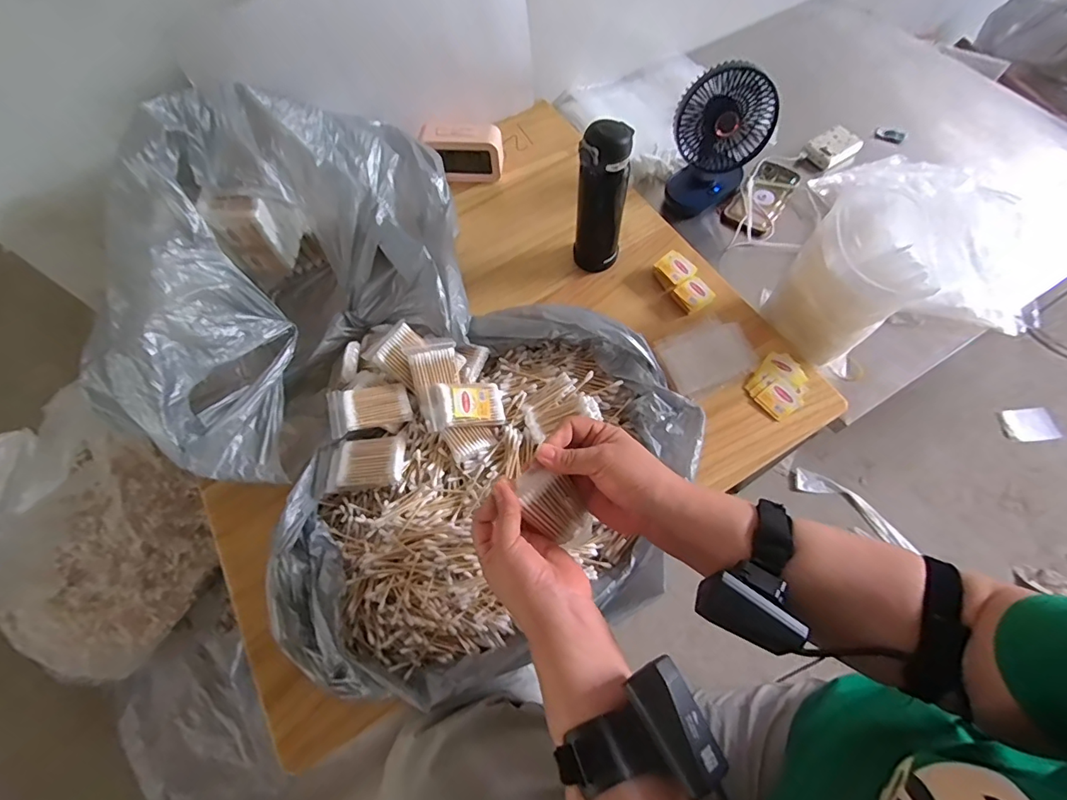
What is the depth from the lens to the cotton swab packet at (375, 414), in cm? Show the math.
Edge pixels: (328, 416), (410, 404)
True size parallel to the image plane ≈ 9.6 cm
Size in pixels = √((410 − 328)² + (416 − 404)²) = 83 px
Focal length ≈ 490 px
Distance = focal length × true size / size in pixels = 490 × 9.6 / 83 = 56.7 cm
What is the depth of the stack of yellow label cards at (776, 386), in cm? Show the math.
Edge pixels: (800, 363), (761, 409)
True size parallel to the image plane ≈ 7.9 cm
Size in pixels = √((800 − 761)² + (409 − 363)²) = 60 px
Distance = focal length × true size / size in pixels = 490 × 7.9 / 60 = 64.5 cm
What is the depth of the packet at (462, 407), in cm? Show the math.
Edge pixels: (429, 408), (502, 401)
True size parallel to the image plane ≈ 8.6 cm
Size in pixels = √((502 − 429)² + (408 − 401)²) = 73 px
Distance = focal length × true size / size in pixels = 490 × 8.6 / 73 = 57.7 cm
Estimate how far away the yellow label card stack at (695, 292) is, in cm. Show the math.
Edge pixels: (679, 306), (706, 283)
True size parallel to the image plane ≈ 5.1 cm
Size in pixels = √((706 − 679)² + (306 − 283)²) = 35 px
Distance = focal length × true size / size in pixels = 490 × 5.1 / 35 = 71.4 cm
